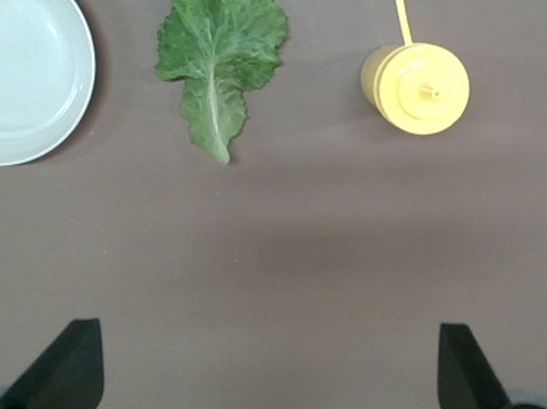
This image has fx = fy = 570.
Does reaching the lettuce leaf mean moving the hand left or right?
Left.

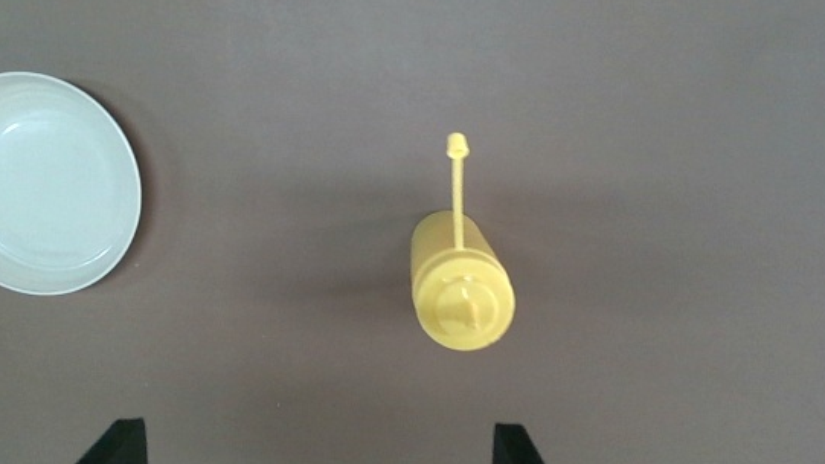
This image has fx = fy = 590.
Does reaching the yellow squeeze bottle mean moving the hand left or right?
Right.

